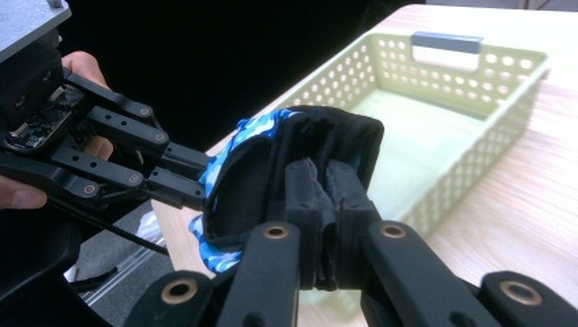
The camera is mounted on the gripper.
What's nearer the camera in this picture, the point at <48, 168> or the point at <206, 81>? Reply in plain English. Closer: the point at <48, 168>
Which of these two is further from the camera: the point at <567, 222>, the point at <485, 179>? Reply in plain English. My answer is the point at <485, 179>.
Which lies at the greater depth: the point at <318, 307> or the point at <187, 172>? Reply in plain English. The point at <318, 307> is further.
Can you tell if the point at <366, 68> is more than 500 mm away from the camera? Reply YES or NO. NO.
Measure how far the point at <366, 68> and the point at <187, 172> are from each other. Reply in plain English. Straight line: 307 mm.
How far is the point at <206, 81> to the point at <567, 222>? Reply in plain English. Around 862 mm, point to point.
